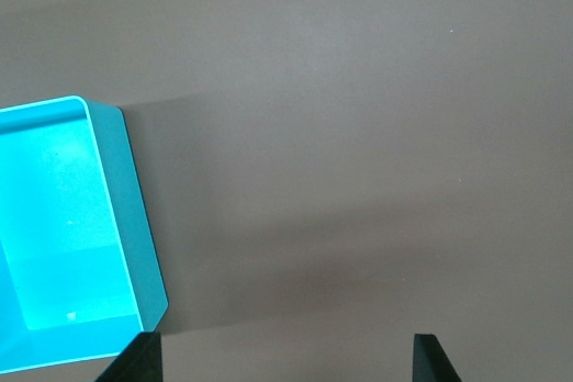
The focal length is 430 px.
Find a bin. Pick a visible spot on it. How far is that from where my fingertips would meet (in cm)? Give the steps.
Where the fingertips would meet: at (289, 341), depth ≈ 16.4 cm
Bin: at (126, 210), depth ≈ 53.0 cm
Forward = object depth - fingertip depth = 53.0 - 16.4 = 36.6 cm
Right of the fingertips ≈ -22.7 cm
Down from the fingertips ≈ -2.5 cm
Distance = √(forward² + right² + down²) = √(36.6² + (-22.7)² + (-2.5)²) = 43.1 cm
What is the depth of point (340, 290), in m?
0.613
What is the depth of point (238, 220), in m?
0.598
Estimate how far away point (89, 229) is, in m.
0.600
